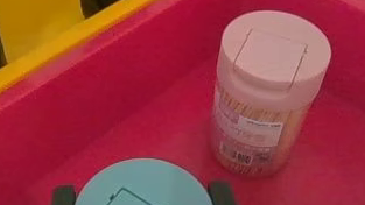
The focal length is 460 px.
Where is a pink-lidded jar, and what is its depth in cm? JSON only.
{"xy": [267, 89], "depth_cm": 20.0}
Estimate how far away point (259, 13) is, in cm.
22.5
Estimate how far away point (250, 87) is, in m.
0.204
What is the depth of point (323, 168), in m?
0.257
